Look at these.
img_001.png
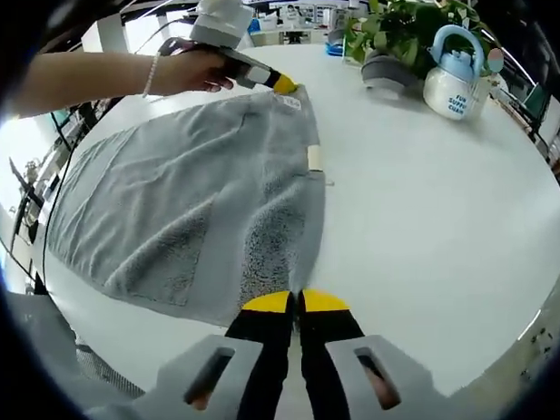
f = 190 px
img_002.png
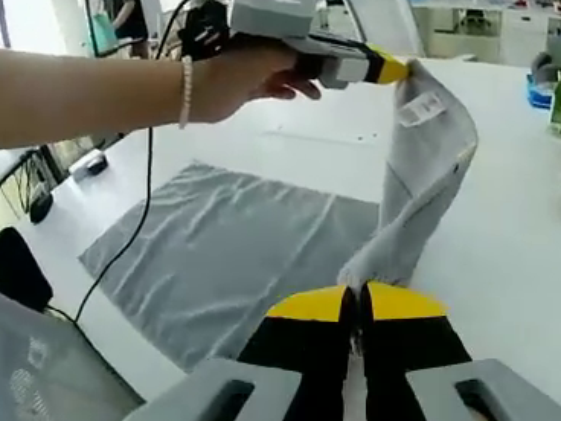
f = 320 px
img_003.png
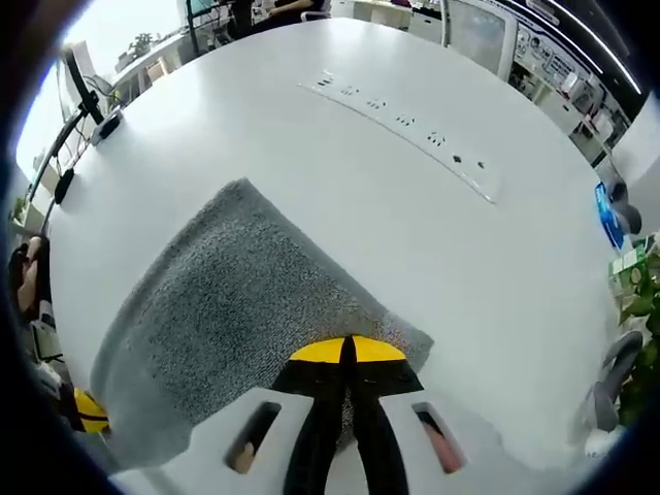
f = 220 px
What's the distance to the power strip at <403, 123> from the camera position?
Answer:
0.215 m
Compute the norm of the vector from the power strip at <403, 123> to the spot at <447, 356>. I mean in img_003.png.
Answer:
0.234 m
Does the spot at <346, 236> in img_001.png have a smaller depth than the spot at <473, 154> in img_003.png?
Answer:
yes
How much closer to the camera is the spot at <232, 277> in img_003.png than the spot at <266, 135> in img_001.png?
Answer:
0.103 m
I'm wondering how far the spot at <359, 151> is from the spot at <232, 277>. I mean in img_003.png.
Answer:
0.154 m
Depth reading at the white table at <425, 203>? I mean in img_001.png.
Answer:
0.151 m
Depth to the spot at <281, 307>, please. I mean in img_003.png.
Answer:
0.116 m
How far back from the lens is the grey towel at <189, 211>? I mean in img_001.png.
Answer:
0.170 m
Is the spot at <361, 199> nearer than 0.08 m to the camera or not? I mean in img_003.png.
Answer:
no
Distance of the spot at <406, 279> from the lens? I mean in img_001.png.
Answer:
0.117 m
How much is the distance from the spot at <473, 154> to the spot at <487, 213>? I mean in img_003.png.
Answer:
0.085 m
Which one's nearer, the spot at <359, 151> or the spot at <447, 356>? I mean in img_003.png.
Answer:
the spot at <447, 356>
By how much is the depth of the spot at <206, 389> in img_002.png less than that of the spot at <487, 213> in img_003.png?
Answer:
0.112 m
